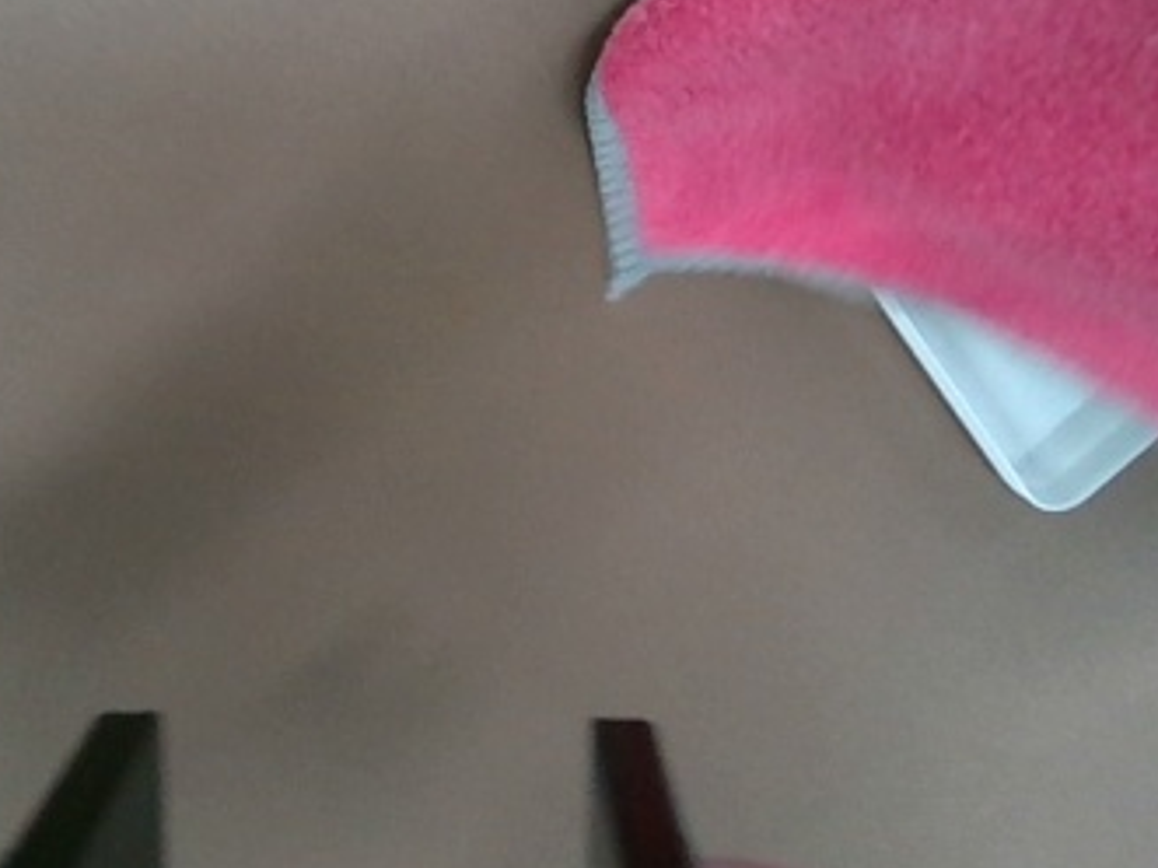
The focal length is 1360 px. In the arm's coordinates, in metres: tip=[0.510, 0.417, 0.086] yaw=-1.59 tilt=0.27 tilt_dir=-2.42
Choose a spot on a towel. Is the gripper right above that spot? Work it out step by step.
Towel: at (1145, 50)
Spot straight below the gripper: (316, 480)
Offset right in the picture ~ 0.091 m
Offset up in the picture ~ 0.086 m
Picture right, in the arm's axes = (cos(yaw), sin(yaw)) = (cos(-1.59), sin(-1.59)) = (-0.019, -1.000)
Picture up, in the arm's axes = (-sin(yaw), cos(yaw)) = (1.000, -0.019)
Move = offset right * picture right + offset up * picture up = 0.091 * (-0.019, -1.000) + 0.086 * (1.000, -0.019) = (0.084, -0.093) m
Goal = tip + move = (0.510, 0.417) + (0.084, -0.093) = (0.594, 0.324) m
Length of the move = sqrt(0.084**2 + (-0.093)**2) = 0.125 m
Lined up (within 0.02 m)? 0.125 >= 0.02, so no
